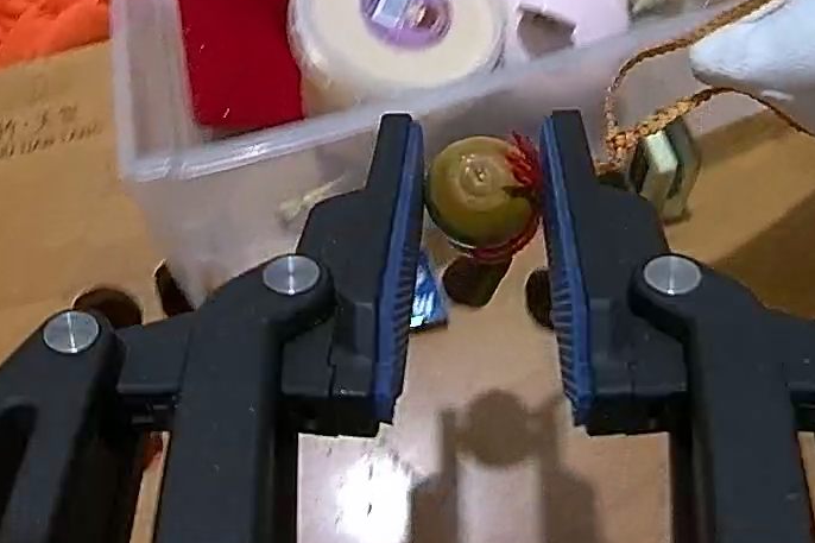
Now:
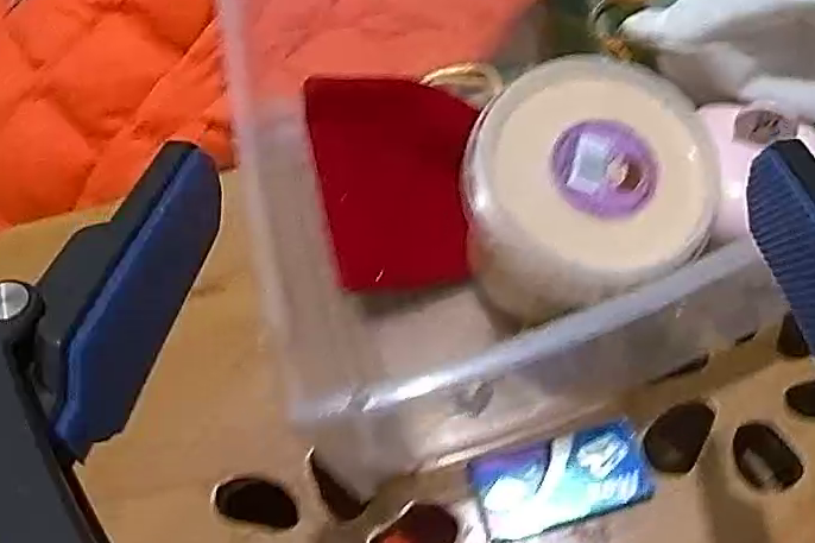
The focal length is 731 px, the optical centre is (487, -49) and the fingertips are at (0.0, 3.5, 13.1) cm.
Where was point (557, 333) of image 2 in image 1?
[345, 120]
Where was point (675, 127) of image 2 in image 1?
out of view
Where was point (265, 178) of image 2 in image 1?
[135, 28]
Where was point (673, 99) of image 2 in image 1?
out of view
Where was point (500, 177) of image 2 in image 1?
[317, 11]
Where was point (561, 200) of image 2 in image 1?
[365, 31]
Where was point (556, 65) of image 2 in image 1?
out of view
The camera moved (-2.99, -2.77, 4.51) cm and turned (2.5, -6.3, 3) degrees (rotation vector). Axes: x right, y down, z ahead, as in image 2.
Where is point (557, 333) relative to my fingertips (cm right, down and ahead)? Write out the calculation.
Match in image 1: (345, 120)
Lens distortion: too large to triangulate
Depth: about 14.0 cm
Right of the camera: about 1.5 cm
Down from the camera: about 8.1 cm
From the fingertips = (right, down, depth) - fingertips = (1.5, 8.1, 14.0) - (0.0, 3.5, 13.1) = (1.5, 4.6, 0.9) cm
Between the fingers? no
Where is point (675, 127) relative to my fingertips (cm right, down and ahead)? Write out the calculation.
Match in image 1: out of view, so can't triangulate
Depth: about 19.4 cm
Right of the camera: about 5.2 cm
Down from the camera: about 4.9 cm
From the fingertips = (right, down, depth) - fingertips = (5.2, 4.9, 19.4) - (0.0, 3.5, 13.1) = (5.2, 1.4, 6.3) cm
Between the fingers? no
